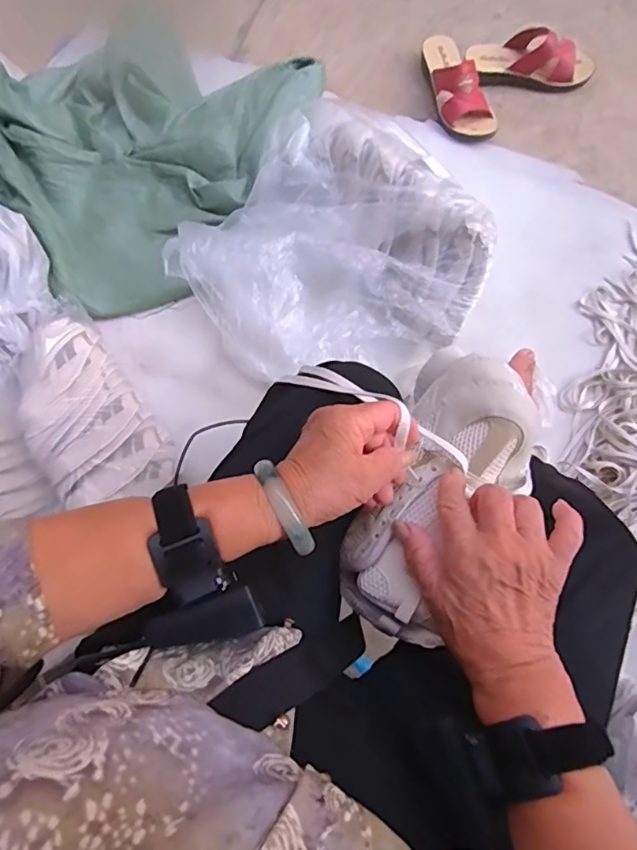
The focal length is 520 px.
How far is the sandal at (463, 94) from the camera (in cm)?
95.6
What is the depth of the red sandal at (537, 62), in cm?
96.0
